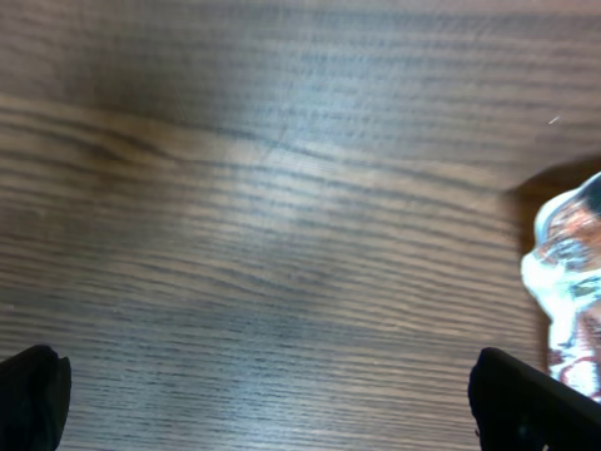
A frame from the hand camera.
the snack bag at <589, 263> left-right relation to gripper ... right
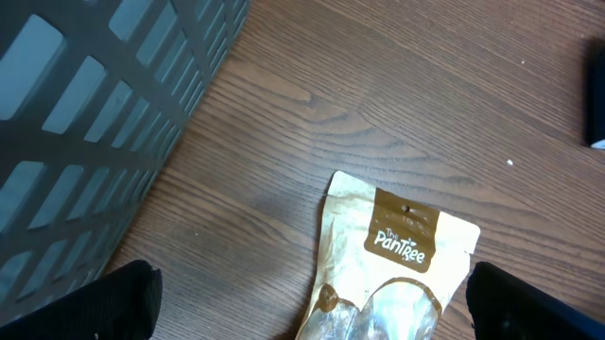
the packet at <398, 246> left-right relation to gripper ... right
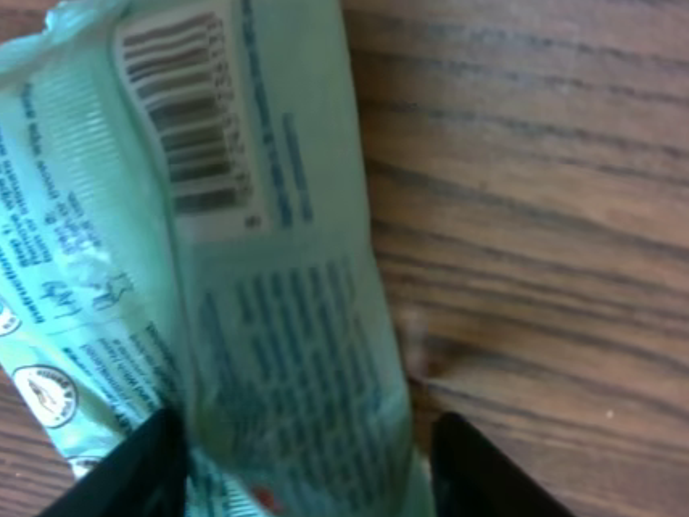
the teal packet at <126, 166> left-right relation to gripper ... left
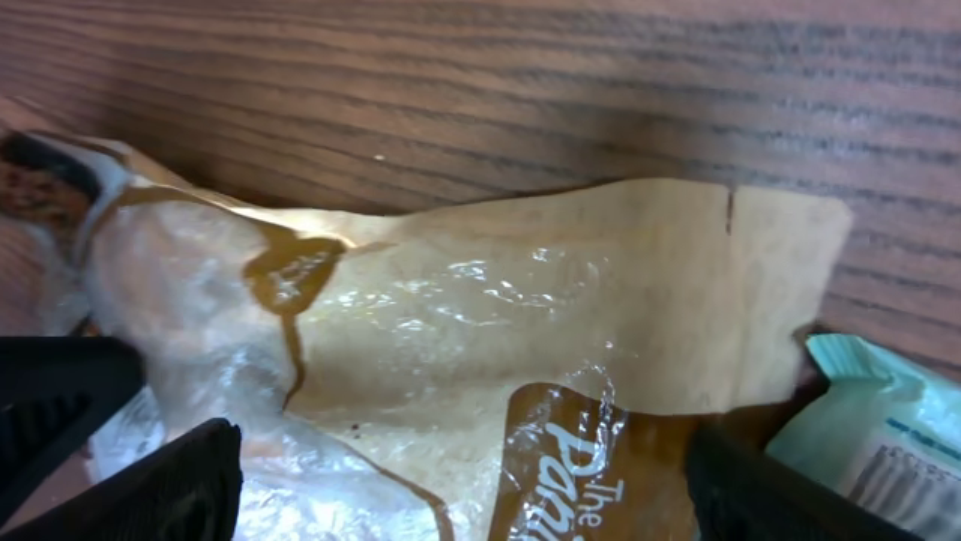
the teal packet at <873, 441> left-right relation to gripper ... right
